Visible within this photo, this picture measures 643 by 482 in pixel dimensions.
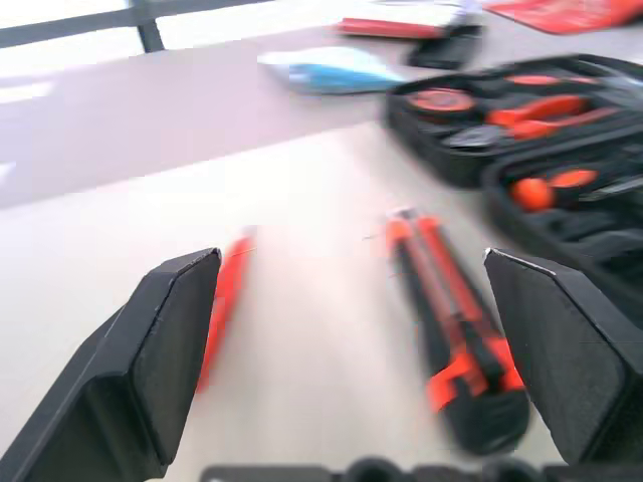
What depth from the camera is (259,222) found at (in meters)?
0.262

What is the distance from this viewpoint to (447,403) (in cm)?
15.0

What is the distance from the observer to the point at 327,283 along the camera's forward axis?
217 mm

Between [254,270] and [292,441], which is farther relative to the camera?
[254,270]

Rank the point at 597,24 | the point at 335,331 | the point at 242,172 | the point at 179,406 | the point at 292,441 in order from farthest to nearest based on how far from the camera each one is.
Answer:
the point at 597,24 > the point at 242,172 > the point at 335,331 > the point at 292,441 > the point at 179,406

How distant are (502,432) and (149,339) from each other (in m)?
0.133

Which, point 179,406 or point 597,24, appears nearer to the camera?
point 179,406

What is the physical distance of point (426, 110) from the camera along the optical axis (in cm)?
31.6

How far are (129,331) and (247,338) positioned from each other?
0.133m

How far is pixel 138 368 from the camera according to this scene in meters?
0.061

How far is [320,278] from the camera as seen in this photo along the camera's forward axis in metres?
0.220

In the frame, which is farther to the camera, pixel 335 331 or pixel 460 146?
pixel 460 146

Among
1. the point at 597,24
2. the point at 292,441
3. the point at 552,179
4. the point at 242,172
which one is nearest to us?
the point at 292,441

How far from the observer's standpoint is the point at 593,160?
0.852 ft

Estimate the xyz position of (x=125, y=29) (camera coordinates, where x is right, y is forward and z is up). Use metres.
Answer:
(-0.382, 0.758, 0.418)

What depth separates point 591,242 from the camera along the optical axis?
0.654 feet

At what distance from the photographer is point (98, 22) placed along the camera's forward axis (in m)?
0.728

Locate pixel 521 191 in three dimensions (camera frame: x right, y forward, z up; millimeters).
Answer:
(122, 242, 33)

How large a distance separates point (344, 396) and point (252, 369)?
43 millimetres

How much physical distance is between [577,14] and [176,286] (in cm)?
79.0

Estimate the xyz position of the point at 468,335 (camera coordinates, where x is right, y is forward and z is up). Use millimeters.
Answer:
(62, 167, -39)

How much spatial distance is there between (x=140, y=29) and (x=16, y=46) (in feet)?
0.696

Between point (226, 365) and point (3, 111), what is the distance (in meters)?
0.474
